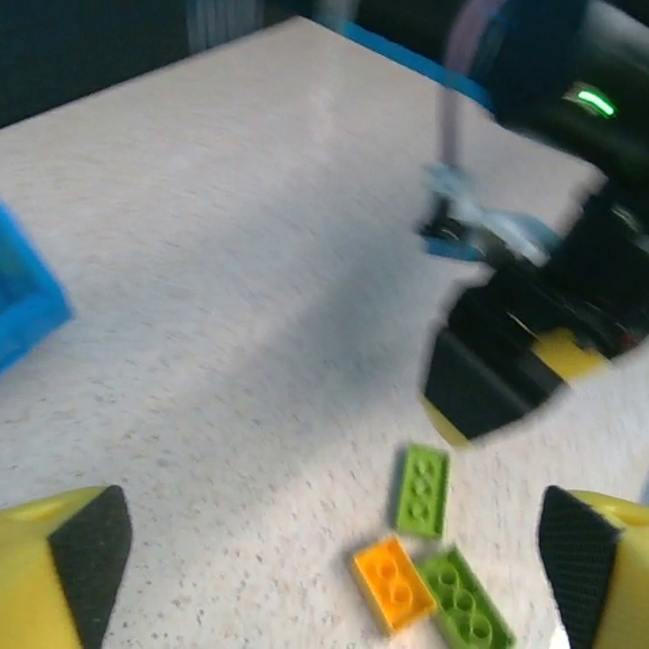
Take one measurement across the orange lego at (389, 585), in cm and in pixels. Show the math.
True span ≈ 3.4 cm
Opposite edges: (367, 599), (415, 571)
Span in pixels = sqrt((415 - 367)^2 + (599 - 571)^2) = 56 px
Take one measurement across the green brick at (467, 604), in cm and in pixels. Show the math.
True span ≈ 3.5 cm
Opposite edges: (436, 624), (485, 593)
Span in pixels = sqrt((485 - 436)^2 + (624 - 593)^2) = 58 px
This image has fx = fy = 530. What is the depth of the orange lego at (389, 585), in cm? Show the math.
Depth = focal length * true span / span in pixels = 530 * 3.4 / 56 = 32.2 cm
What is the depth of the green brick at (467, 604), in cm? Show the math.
Depth = focal length * true span / span in pixels = 530 * 3.5 / 58 = 32.0 cm
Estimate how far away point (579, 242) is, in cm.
24.0
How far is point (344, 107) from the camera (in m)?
0.687
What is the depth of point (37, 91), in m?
0.583
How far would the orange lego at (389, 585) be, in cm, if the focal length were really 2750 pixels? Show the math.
Depth = focal length * true span / span in pixels = 2750 * 3.4 / 56 = 167.0 cm
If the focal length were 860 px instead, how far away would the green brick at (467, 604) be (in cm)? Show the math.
Depth = focal length * true span / span in pixels = 860 * 3.5 / 58 = 51.9 cm
